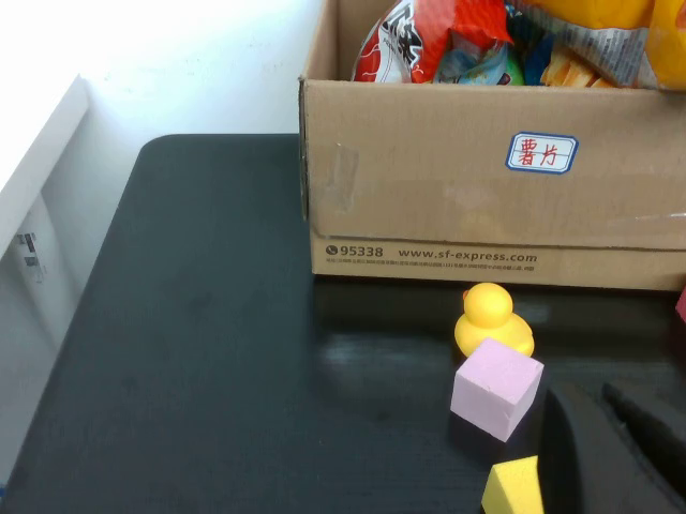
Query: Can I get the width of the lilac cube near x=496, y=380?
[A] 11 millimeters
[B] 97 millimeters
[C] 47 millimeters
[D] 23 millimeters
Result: [C] 47 millimeters
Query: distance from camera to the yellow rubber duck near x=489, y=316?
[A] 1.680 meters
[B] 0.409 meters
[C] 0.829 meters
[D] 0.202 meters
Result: [B] 0.409 meters
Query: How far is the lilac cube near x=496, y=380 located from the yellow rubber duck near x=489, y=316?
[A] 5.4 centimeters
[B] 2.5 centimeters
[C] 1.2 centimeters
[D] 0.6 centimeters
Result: [A] 5.4 centimeters
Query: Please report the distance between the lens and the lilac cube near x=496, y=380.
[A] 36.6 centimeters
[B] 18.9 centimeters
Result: [A] 36.6 centimeters
